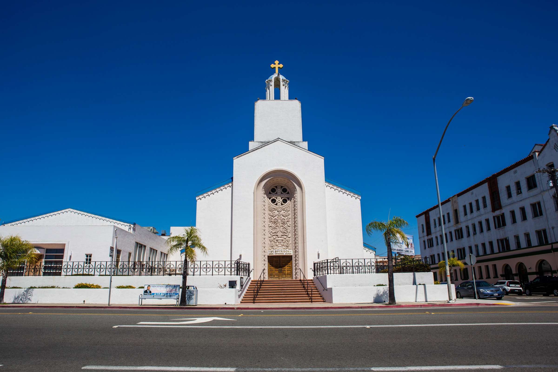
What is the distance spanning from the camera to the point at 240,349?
23.2 feet

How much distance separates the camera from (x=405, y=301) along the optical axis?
21.5 metres

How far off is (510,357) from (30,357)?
27.0ft

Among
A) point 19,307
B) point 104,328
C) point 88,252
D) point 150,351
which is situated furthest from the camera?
point 88,252

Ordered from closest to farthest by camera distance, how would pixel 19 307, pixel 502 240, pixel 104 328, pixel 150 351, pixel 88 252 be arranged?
1. pixel 150 351
2. pixel 104 328
3. pixel 19 307
4. pixel 88 252
5. pixel 502 240

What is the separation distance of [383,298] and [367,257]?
37.7 ft

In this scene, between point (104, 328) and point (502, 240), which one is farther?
point (502, 240)

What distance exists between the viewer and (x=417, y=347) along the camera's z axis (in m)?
7.08

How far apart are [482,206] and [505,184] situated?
535 cm

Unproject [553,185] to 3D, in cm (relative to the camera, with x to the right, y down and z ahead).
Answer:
(2467, -1, 3388)

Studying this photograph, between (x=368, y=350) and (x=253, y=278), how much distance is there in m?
22.8

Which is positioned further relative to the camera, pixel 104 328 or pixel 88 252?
pixel 88 252

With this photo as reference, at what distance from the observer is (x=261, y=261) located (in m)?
29.8

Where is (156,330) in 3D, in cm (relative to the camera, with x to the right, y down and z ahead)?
(-298, 350, 912)

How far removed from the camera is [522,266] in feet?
131

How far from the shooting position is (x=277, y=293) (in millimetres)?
23531

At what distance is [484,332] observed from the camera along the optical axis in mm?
8484

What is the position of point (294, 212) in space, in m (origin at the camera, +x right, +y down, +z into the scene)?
(1.28, 2.21, 31.53)

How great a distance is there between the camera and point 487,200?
152 feet

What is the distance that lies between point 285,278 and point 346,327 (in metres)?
21.1

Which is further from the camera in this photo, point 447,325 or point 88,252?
point 88,252

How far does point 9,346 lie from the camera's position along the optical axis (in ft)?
24.5

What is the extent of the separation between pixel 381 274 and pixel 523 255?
82.5 feet
